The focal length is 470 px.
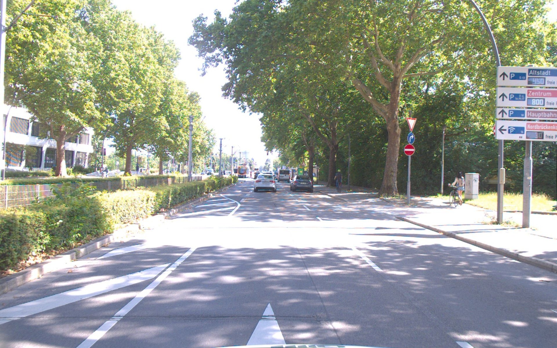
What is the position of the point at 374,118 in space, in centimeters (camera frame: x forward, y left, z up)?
(3664, -719, 391)

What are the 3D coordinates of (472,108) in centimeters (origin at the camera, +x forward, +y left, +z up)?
(2895, -1168, 368)

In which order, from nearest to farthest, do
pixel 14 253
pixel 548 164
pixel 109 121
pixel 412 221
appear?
pixel 14 253
pixel 412 221
pixel 548 164
pixel 109 121

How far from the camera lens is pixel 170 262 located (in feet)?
26.5

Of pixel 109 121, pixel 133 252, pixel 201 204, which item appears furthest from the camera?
pixel 109 121

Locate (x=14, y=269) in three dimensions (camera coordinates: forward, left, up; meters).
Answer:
(6.80, 3.89, -1.36)

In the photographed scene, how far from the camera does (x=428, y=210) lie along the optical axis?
21018 mm

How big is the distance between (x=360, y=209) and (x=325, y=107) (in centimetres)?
2582

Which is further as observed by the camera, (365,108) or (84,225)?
(365,108)

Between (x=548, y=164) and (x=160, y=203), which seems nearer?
(x=160, y=203)

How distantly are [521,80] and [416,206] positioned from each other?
1145 cm

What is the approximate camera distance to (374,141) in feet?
155

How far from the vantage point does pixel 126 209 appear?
12390 millimetres

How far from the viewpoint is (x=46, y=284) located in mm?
6592

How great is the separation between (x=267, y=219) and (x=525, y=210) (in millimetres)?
12773

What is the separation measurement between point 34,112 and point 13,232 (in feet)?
175

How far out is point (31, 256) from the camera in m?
7.41

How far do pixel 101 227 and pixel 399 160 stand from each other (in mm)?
29532

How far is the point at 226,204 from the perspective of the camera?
22.9 metres

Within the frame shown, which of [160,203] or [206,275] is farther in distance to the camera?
[160,203]

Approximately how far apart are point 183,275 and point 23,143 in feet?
229

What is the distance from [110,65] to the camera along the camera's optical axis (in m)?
47.9

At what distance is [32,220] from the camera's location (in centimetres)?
728
